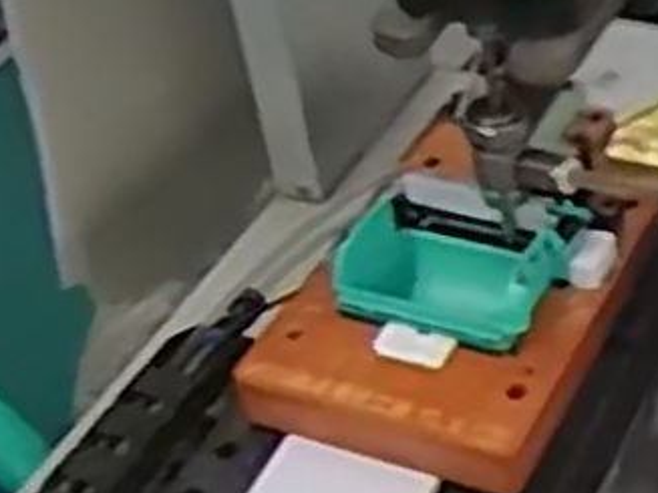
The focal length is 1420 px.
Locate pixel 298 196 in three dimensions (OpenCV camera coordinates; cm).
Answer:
(-1.3, -2.4, 68.5)

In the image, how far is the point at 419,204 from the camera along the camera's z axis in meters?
0.501

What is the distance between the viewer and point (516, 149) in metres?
0.454

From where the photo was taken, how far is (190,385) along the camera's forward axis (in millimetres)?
513

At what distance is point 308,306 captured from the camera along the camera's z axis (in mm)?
487

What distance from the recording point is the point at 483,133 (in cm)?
44.8

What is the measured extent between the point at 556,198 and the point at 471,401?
7.8 centimetres

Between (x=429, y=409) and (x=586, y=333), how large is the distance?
5.9 centimetres

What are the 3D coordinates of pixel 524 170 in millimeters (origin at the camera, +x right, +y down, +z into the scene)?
(63, -25, 456)

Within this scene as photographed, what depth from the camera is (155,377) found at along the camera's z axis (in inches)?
20.39

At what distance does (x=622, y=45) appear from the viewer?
2.334ft

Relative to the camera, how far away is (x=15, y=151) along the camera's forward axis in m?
0.901

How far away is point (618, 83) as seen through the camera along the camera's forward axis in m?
0.678

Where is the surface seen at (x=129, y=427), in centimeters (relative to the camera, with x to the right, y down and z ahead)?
(-6.6, 6.1, 50.6)
